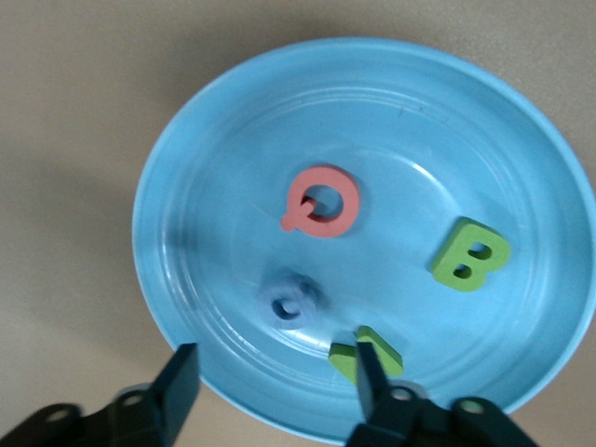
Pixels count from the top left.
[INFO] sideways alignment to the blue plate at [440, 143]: Right 7 centimetres.
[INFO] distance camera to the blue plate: 14 centimetres.
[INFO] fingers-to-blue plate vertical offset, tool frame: Up 9 centimetres.
